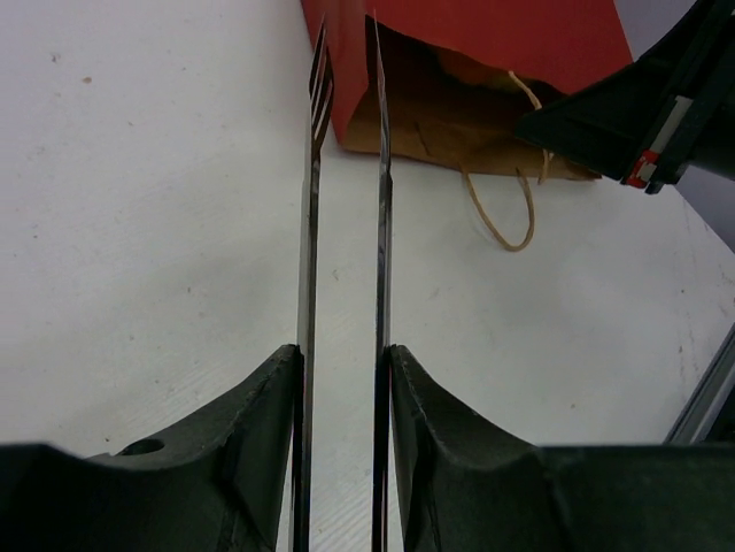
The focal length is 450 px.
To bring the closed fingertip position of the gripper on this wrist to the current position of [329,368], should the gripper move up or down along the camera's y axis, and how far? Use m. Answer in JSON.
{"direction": "down", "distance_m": 0.035}

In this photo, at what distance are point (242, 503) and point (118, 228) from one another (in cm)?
26.7

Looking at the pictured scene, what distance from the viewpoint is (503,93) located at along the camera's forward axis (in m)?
0.476

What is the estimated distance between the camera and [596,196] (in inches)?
19.26

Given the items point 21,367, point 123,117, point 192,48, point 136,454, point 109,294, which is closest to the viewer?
point 136,454

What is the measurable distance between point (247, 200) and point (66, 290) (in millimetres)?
129

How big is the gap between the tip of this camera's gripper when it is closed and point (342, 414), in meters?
0.155

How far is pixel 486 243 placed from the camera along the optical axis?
1.308 feet

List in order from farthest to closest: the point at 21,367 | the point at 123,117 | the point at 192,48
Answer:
the point at 192,48
the point at 123,117
the point at 21,367

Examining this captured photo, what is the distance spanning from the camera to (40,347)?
24.4 cm

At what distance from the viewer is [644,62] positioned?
239 mm

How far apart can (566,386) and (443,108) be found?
280 millimetres

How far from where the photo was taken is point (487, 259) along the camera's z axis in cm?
39.1

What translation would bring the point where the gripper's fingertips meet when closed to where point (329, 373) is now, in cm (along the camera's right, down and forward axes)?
(-2.2, 3.8, 14.9)

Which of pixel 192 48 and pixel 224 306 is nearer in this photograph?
pixel 224 306

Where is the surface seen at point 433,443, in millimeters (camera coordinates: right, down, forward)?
(10, 26, 72)

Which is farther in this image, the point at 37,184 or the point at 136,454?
the point at 37,184

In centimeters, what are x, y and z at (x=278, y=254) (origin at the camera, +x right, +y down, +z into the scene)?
(-6.9, -1.8, 32.0)

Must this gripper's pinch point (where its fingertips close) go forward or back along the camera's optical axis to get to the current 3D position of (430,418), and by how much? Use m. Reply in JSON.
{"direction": "back", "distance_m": 0.062}

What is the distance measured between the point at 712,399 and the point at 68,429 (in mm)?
516

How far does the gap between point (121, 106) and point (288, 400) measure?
0.309 metres

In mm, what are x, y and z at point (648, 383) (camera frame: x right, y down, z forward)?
(246, 93, 399)

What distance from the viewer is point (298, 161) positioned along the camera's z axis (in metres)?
0.362

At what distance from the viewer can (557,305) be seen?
398mm

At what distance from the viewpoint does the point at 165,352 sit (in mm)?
266

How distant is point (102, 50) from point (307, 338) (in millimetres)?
274

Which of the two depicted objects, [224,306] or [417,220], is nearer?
[224,306]
